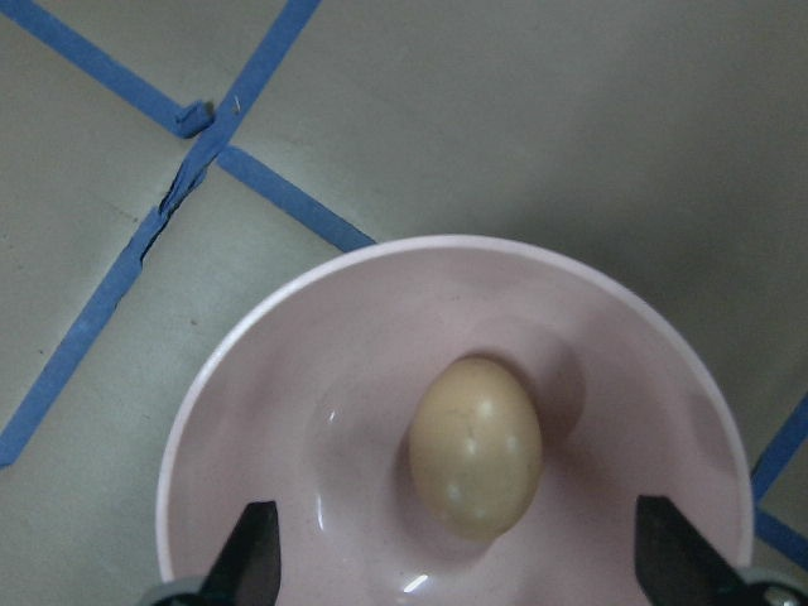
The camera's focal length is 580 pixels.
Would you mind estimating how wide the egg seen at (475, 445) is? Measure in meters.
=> It measures about 0.042 m.
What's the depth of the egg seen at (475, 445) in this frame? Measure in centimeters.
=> Maybe 17.6 cm.
